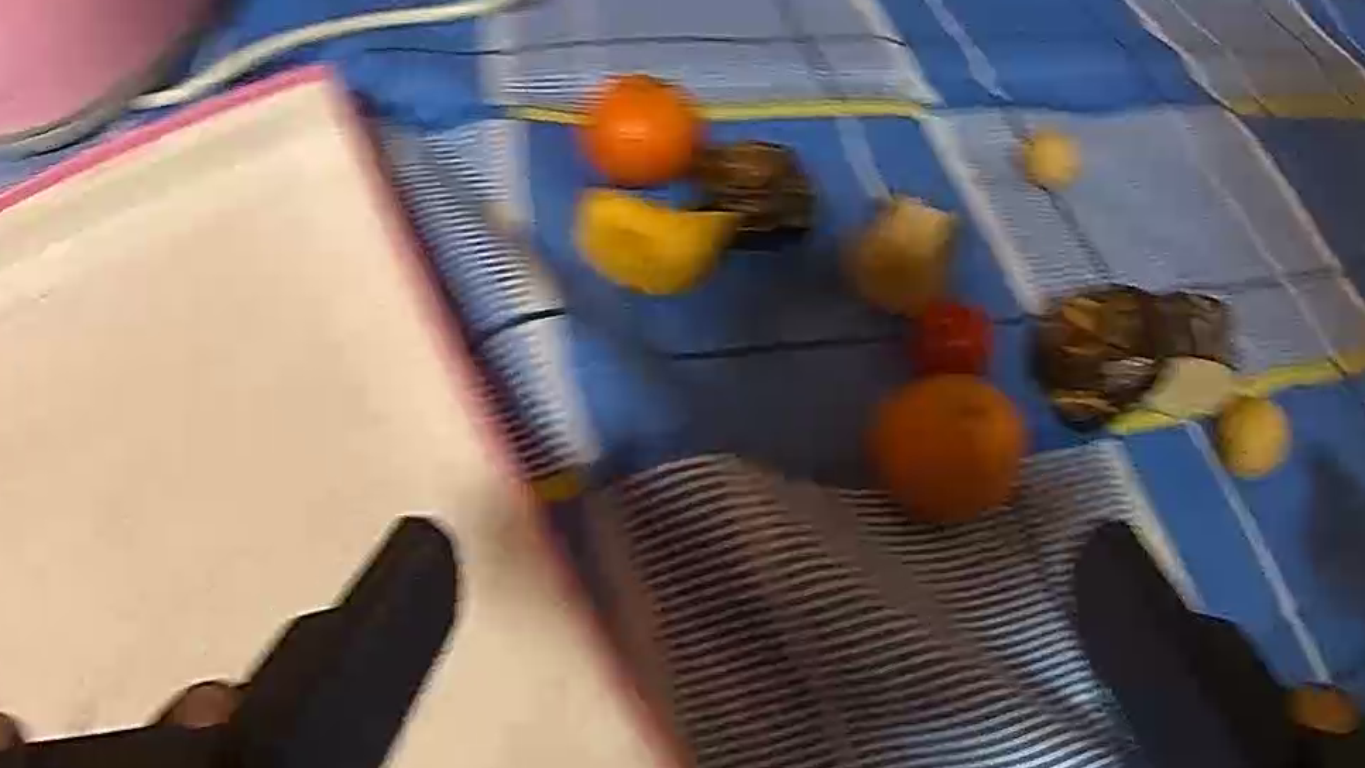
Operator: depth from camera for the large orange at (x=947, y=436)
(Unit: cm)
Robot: 22.0
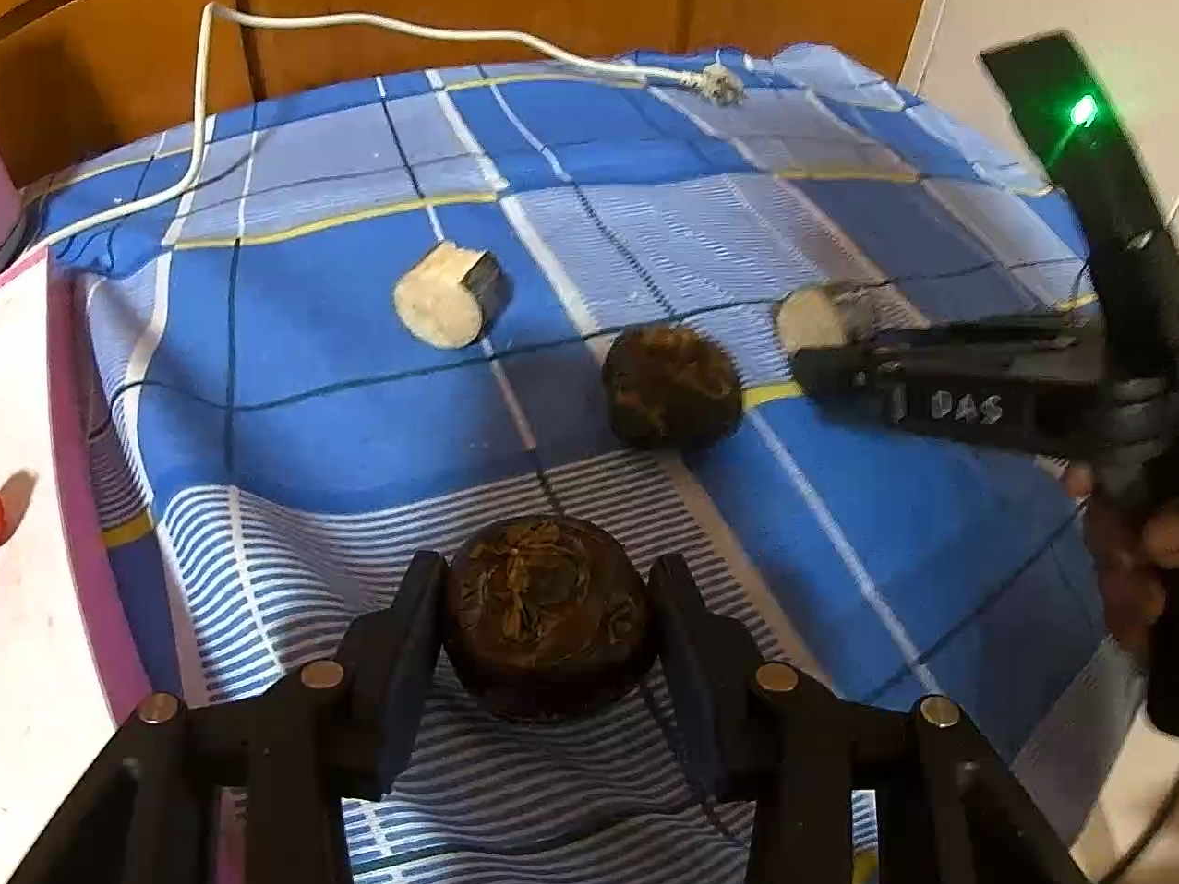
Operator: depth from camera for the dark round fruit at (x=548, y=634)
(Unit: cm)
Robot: 9.7
